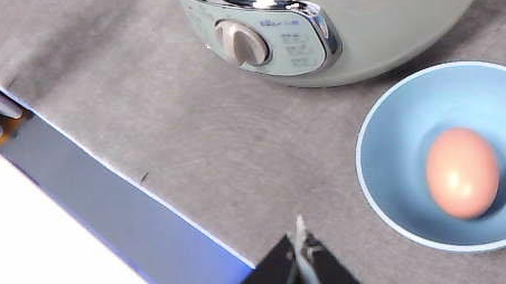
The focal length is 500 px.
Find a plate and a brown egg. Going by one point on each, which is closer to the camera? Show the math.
Plate: pixel (403, 183), depth ~ 33.4 cm
Brown egg: pixel (464, 171), depth ~ 30.3 cm
Depths: 30.3 < 33.4
Answer: brown egg
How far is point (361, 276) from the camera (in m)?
0.33
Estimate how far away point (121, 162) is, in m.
0.44
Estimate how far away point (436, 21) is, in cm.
34.5
